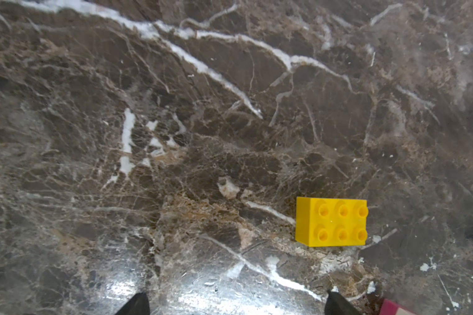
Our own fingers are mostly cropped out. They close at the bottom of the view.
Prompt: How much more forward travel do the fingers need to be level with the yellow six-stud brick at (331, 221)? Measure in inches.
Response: Still 2 in.

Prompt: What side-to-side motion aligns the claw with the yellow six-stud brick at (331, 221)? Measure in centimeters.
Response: About 7 cm to the right, I think.

